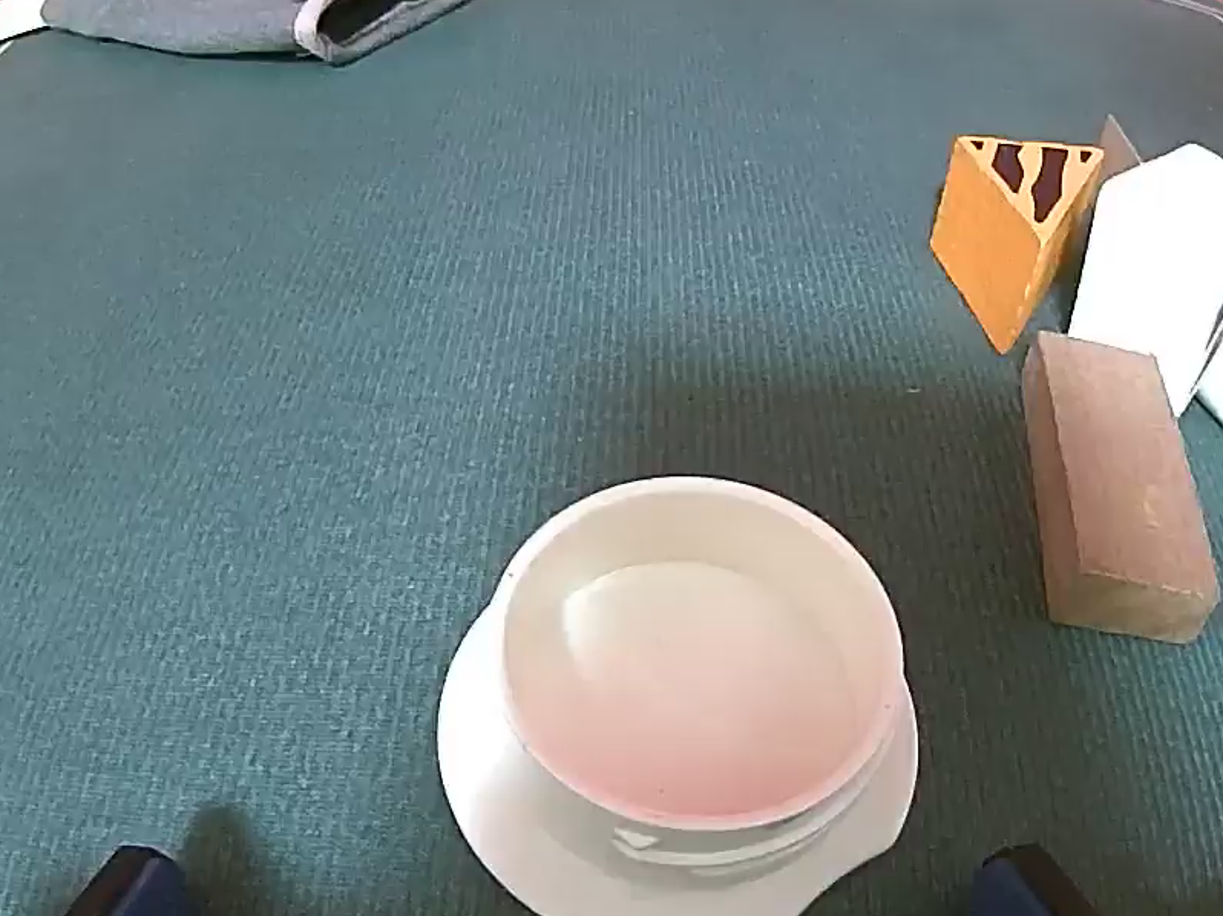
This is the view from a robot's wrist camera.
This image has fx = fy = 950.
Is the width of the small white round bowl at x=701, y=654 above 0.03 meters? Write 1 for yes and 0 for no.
1

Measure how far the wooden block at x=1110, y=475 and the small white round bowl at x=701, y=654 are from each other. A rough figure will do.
0.08 meters or so.

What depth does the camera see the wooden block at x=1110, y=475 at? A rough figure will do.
0.14 meters, roughly.

